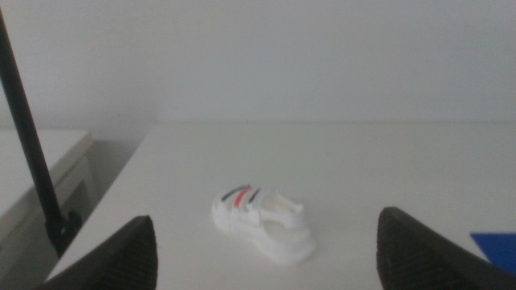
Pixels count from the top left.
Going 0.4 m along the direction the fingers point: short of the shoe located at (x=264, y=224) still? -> No
